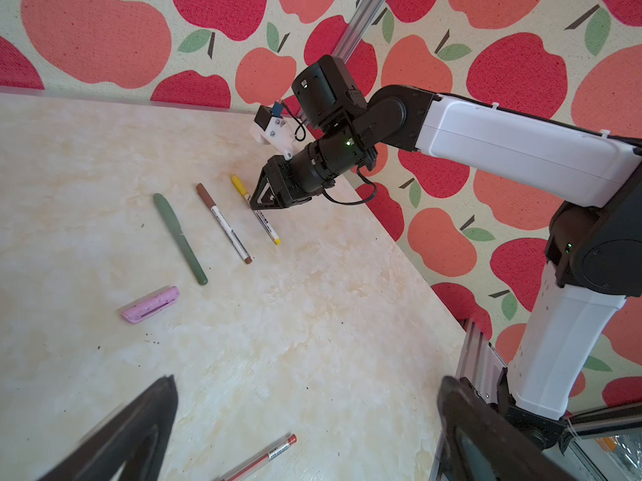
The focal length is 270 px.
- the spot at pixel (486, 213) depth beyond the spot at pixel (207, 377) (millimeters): 371
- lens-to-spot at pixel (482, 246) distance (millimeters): 683
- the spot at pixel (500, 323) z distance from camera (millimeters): 709
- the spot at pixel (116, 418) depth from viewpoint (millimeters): 70
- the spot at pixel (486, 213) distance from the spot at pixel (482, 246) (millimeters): 77
